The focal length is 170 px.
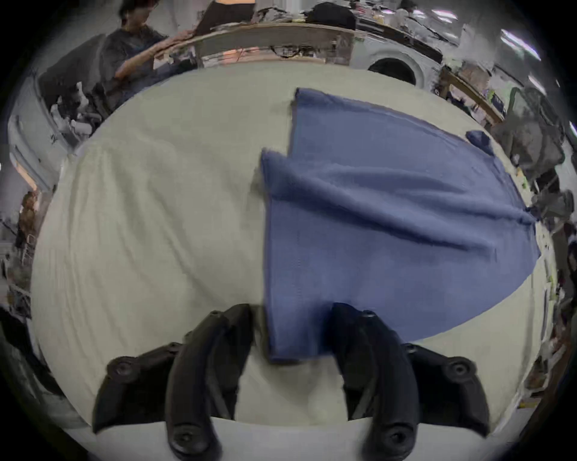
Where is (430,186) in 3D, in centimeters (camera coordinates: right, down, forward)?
(15.9, -5.0, 14.5)

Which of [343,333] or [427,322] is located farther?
[427,322]

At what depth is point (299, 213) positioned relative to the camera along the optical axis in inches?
6.06

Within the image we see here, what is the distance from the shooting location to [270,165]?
0.143 meters

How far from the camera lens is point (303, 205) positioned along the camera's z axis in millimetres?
156

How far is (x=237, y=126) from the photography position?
0.182m

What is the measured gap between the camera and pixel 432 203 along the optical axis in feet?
0.454

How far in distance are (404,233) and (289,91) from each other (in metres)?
0.289

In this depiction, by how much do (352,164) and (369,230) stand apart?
6.7cm

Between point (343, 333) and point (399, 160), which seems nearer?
point (343, 333)

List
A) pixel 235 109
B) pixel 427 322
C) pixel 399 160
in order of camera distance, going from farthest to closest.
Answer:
pixel 235 109
pixel 399 160
pixel 427 322

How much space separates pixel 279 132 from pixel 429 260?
0.737ft

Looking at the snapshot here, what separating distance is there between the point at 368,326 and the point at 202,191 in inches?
6.46

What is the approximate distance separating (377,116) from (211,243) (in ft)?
0.941

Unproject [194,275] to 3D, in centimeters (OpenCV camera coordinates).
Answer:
(-6.8, 3.3, 11.0)

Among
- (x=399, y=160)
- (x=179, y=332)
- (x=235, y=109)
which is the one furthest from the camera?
(x=235, y=109)

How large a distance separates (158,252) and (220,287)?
6.6 centimetres

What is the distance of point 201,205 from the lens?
0.438ft

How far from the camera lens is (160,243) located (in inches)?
4.67

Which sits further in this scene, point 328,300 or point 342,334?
point 328,300

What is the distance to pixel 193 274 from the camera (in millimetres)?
110

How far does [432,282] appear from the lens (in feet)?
0.461

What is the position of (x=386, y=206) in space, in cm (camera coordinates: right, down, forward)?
(9.9, -2.5, 15.3)
